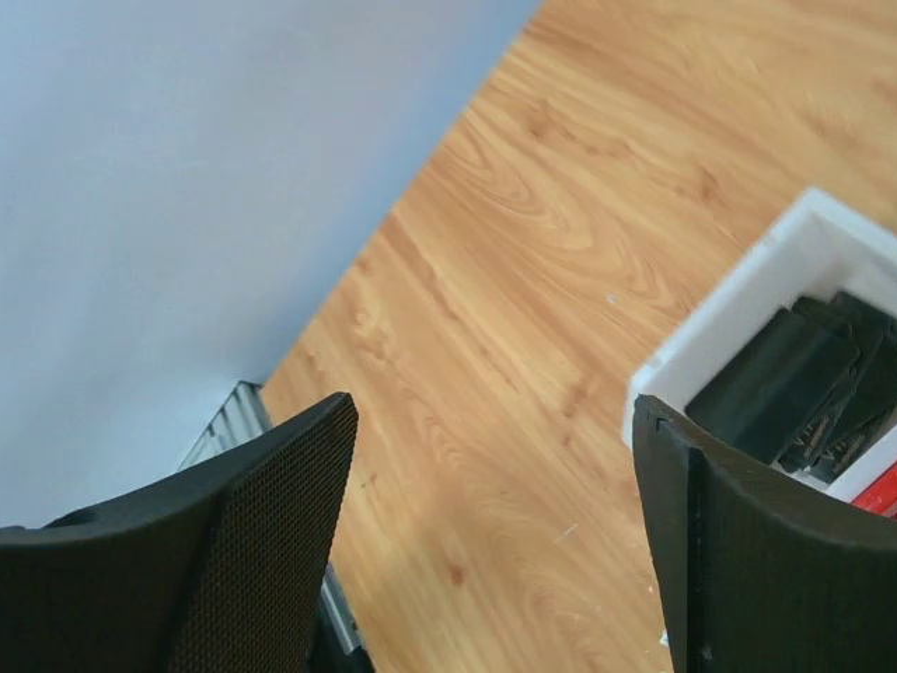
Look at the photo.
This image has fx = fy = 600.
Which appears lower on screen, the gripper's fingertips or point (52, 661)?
Point (52, 661)
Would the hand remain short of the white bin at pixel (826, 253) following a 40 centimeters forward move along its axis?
No
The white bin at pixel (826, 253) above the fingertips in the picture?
Yes
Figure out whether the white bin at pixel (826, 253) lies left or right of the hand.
right
